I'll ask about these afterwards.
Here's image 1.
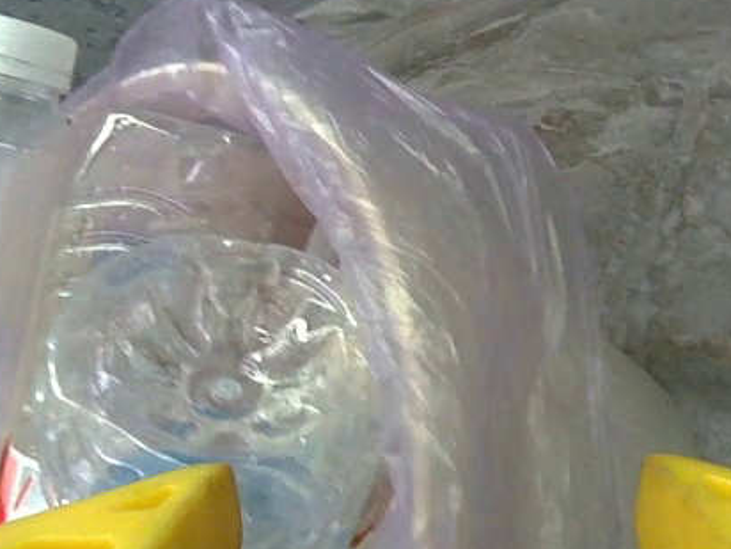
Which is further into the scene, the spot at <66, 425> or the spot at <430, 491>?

The spot at <66, 425>.

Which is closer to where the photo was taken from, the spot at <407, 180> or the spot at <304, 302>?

The spot at <407, 180>.

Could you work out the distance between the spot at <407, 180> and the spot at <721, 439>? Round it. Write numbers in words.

Thirty centimetres.

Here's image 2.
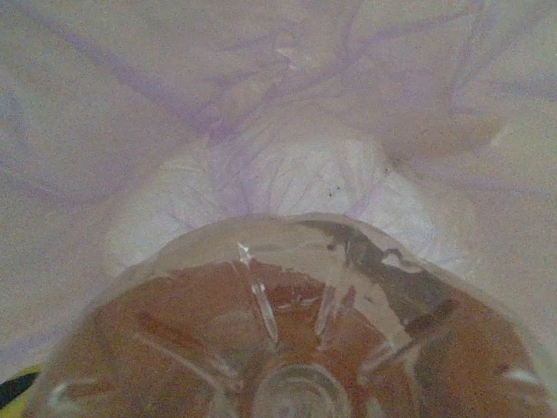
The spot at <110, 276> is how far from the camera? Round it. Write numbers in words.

Nineteen centimetres.

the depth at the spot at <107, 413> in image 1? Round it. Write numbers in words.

Twenty-one centimetres.

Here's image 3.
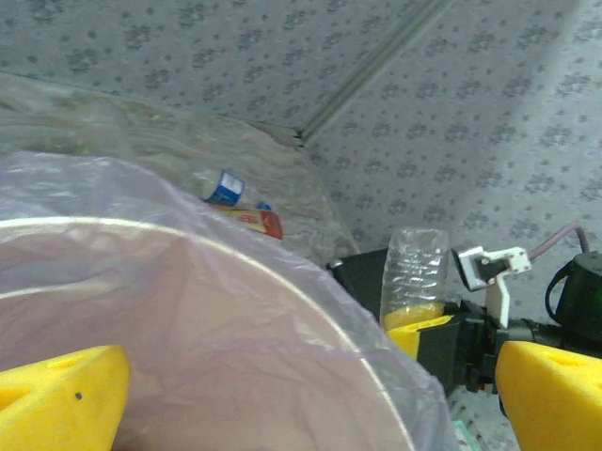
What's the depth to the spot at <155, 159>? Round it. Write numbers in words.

Fifty-eight centimetres.

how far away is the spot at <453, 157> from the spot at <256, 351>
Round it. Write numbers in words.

Sixty-seven centimetres.

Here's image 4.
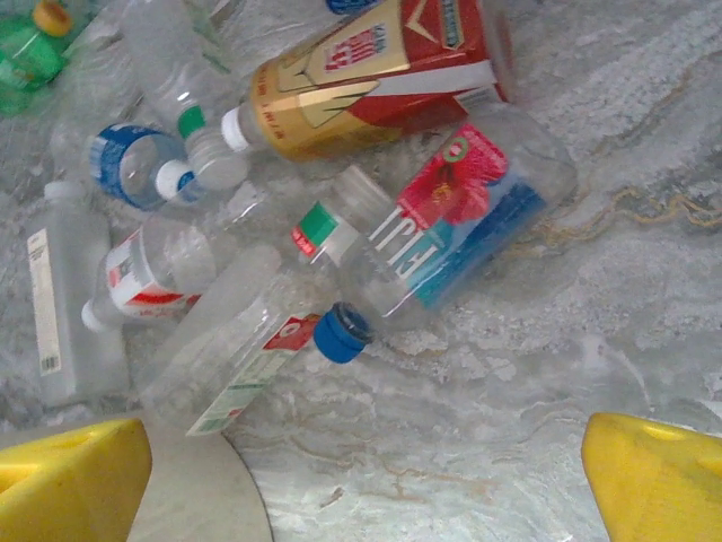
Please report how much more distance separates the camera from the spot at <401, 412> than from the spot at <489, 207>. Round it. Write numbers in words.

Seven centimetres.

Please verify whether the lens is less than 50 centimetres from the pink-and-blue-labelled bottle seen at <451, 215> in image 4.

Yep.

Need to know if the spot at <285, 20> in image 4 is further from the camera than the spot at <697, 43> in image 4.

Yep.

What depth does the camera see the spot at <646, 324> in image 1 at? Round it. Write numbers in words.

Forty centimetres.

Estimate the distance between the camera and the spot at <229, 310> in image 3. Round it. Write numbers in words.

Twenty-one centimetres.

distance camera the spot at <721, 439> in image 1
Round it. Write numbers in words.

Thirty-six centimetres.

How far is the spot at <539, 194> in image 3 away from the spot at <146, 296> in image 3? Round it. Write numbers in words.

Seventy-one centimetres.

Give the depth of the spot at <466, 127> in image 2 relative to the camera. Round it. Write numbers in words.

Nineteen centimetres.

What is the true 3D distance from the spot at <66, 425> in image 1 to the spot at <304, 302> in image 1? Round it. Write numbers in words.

Eight centimetres.

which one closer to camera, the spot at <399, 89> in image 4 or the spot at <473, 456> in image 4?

The spot at <399, 89> in image 4.

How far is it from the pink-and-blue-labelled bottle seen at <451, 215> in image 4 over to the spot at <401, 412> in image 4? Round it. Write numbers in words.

Thirteen centimetres.

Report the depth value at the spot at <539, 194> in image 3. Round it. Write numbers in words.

Sixty-seven centimetres.

